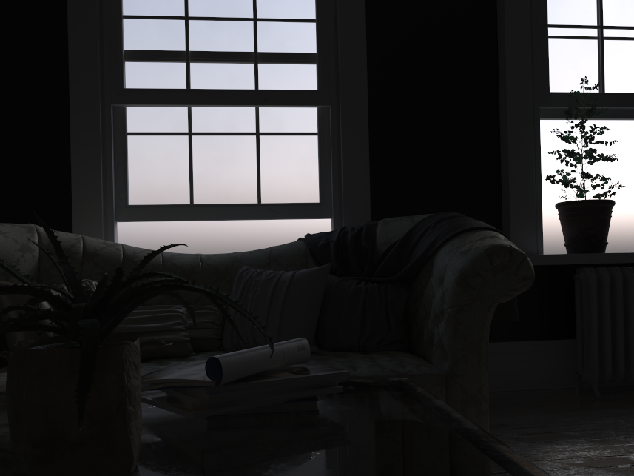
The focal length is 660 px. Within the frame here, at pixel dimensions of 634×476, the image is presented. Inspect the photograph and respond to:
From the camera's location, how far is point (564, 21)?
447 cm

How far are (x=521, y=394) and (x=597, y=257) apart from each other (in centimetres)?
102

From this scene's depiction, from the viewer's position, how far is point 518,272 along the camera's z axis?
269cm

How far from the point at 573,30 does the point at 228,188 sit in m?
2.56

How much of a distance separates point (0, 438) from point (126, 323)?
73.9 inches

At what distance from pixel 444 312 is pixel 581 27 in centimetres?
273

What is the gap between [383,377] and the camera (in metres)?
2.65

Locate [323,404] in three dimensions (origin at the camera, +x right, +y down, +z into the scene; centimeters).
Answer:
(1, 36, 141)

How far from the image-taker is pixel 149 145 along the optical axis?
13.8 ft

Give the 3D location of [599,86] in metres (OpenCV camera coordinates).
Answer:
(1.81, -0.97, 4.21)

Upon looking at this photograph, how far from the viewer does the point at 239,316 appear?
327 centimetres

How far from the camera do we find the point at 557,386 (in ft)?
14.4

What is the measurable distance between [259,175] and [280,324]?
1.38 meters

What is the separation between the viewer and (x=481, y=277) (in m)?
2.69

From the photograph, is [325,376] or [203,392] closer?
[203,392]

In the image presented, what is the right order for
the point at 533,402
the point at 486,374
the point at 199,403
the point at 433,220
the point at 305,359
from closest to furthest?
the point at 199,403 → the point at 305,359 → the point at 486,374 → the point at 433,220 → the point at 533,402

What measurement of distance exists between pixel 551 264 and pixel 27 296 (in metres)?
3.05

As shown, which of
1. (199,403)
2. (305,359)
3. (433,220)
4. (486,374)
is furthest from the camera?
(433,220)

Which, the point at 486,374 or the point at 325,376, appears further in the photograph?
the point at 486,374

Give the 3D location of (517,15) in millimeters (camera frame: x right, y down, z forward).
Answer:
(1328, -1472, 4377)

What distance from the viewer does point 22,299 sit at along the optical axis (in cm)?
306

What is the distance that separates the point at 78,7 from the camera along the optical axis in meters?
4.09

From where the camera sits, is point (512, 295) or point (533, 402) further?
point (533, 402)
